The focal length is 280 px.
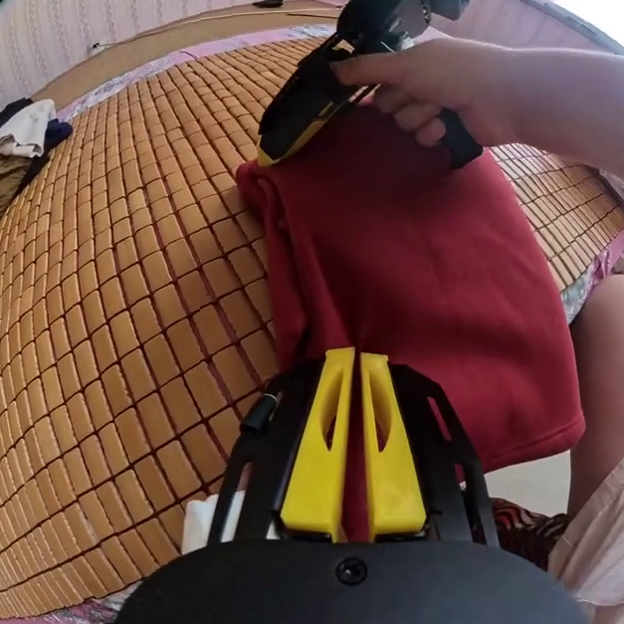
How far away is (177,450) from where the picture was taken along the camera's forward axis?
6.77 inches

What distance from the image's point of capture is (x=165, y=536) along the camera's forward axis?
14.5 cm

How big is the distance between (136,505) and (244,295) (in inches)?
7.15

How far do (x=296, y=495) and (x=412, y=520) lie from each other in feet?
0.098

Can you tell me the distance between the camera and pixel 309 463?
7.0 centimetres

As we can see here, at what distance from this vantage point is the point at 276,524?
0.056 meters

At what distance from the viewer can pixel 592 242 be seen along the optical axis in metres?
0.273

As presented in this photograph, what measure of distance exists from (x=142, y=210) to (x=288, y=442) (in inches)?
11.87

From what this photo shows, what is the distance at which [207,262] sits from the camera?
239mm

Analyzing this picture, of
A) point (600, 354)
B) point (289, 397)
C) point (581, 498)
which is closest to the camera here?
point (289, 397)

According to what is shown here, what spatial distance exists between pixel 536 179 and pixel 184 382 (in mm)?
519

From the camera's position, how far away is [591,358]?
0.732 ft

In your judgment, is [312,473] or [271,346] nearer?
[312,473]

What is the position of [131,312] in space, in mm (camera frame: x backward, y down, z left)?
(-218, -4, 155)

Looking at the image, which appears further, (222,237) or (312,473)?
(222,237)

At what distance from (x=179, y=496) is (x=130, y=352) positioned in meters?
0.116

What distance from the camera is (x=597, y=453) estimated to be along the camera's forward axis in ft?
0.510

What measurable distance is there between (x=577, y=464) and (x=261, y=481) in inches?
13.26

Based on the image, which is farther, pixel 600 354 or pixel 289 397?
pixel 600 354

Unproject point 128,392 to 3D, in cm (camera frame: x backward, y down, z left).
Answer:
(-18.9, 5.6, 14.4)

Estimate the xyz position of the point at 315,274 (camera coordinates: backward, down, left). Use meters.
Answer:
(-0.178, -0.024, -0.002)

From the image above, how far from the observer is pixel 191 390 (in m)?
0.190

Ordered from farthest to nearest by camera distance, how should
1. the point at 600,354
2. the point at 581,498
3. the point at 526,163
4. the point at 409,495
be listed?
the point at 526,163
the point at 600,354
the point at 581,498
the point at 409,495
